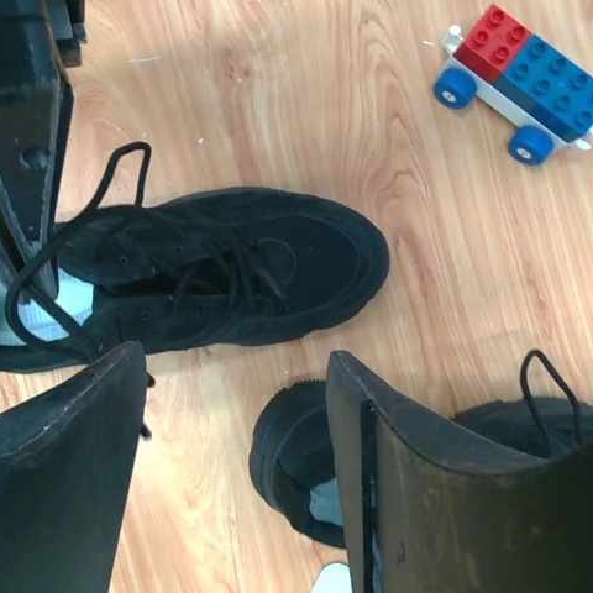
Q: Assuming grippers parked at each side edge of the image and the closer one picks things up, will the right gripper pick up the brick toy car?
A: yes
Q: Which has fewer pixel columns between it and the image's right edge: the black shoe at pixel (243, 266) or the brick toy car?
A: the brick toy car
